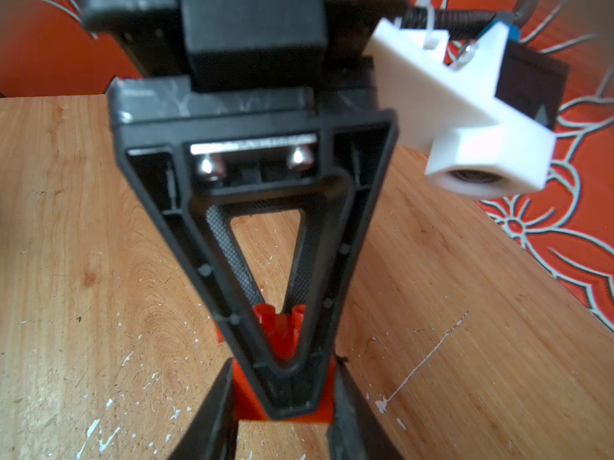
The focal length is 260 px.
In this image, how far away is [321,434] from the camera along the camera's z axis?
0.759 feet

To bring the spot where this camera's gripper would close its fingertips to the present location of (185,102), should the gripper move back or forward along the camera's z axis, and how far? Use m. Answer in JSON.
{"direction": "back", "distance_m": 0.044}

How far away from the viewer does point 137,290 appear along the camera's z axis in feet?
0.831

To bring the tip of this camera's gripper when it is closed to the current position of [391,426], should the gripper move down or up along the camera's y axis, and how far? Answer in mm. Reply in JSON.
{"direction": "down", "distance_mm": 121}

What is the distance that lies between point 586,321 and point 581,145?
0.231m

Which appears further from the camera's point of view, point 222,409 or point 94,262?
point 94,262

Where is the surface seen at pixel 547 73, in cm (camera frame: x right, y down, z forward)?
(9.8, -6.0, 11.4)

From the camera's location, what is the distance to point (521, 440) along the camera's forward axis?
0.279 meters

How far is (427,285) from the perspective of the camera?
14.21 inches

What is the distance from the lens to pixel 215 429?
0.208ft

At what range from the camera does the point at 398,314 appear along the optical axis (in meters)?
0.323

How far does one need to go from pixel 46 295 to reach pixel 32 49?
406 mm

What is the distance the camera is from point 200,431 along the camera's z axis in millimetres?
62

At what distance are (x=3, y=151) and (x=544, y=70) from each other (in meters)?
0.534

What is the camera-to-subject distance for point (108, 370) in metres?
0.210

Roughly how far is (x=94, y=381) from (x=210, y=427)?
221 millimetres

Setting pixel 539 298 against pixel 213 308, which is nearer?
pixel 213 308

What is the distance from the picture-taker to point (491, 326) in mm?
350

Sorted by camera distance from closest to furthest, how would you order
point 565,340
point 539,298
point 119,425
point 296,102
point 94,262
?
1. point 296,102
2. point 119,425
3. point 94,262
4. point 565,340
5. point 539,298

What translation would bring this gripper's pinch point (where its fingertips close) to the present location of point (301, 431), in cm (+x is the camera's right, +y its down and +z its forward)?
(0.3, 11.5, 13.2)

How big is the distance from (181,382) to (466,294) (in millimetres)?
360

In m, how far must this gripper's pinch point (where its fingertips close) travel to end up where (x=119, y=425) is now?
0.195

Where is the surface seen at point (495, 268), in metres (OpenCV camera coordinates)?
(0.279, 0.053, 0.415)

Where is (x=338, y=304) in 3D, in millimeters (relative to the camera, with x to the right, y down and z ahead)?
(8, 20, 75)

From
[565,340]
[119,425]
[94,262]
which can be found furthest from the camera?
[565,340]

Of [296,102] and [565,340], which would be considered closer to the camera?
[296,102]
